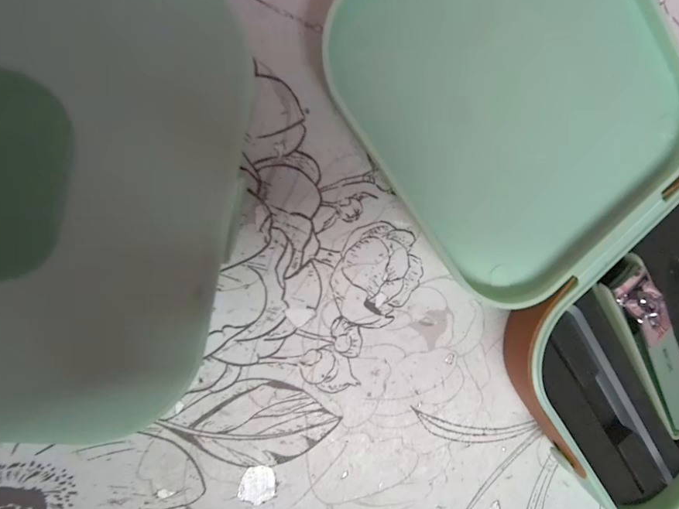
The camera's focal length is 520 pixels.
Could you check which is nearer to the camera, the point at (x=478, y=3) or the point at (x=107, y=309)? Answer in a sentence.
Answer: It looks like the point at (x=107, y=309) is nearer.
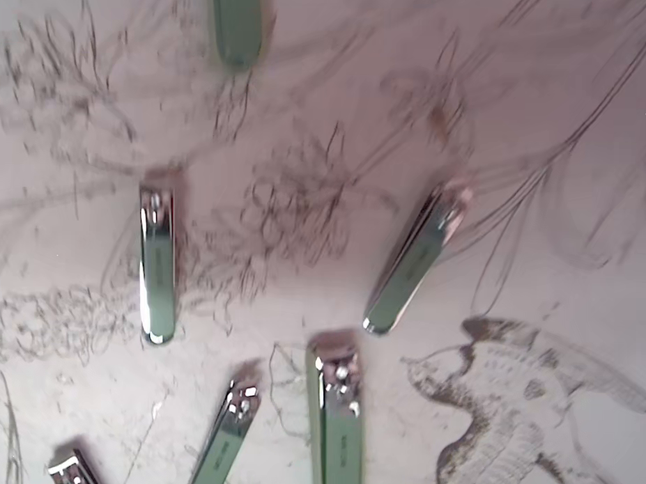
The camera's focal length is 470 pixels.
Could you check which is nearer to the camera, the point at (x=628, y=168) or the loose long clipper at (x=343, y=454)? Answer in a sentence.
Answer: It looks like the loose long clipper at (x=343, y=454) is nearer.
